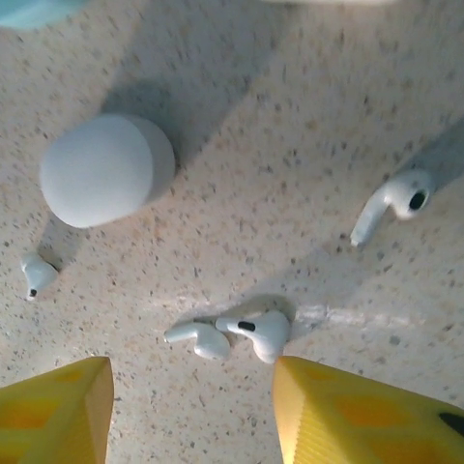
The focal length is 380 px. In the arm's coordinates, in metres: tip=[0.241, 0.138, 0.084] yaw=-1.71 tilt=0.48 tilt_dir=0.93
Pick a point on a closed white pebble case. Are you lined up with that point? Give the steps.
Closed white pebble case: pixel (102, 168)
Spot straight below the gripper: (265, 281)
Gap right in the picture ≈ -0.058 m
Gap up in the picture ≈ 0.047 m
Picture right, in the arm's axes = (cos(yaw), sin(yaw)) = (cos(-1.71), sin(-1.71)) = (-0.139, -0.990)
Picture up, in the arm's axes = (-sin(yaw), cos(yaw)) = (0.990, -0.139)
Move = gap right · picture right + gap up · picture up = -0.058 · (-0.139, -0.990) + 0.047 · (0.990, -0.139) = (0.055, 0.051) m
Target = tip + move = (0.241, 0.138) + (0.055, 0.051) = (0.296, 0.189) m
Distance to move = √(0.055² + 0.051²) = 0.075 m
Lined up (within 0.02 m)? 0.075 ≥ 0.02, so no
